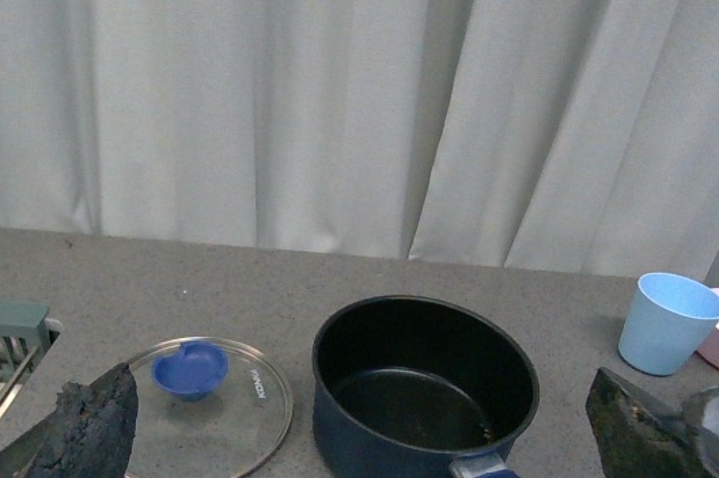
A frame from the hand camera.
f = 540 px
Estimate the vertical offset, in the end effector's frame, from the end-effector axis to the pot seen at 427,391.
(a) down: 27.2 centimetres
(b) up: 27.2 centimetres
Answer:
a
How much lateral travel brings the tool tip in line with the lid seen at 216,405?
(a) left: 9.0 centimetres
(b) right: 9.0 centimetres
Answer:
a
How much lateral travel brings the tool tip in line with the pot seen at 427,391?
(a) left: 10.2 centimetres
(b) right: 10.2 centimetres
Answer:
b
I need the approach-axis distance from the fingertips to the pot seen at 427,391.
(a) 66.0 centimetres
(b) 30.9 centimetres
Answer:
b
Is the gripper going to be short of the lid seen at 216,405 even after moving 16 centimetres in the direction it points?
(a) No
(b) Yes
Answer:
b
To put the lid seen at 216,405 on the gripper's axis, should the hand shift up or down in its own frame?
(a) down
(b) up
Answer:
a
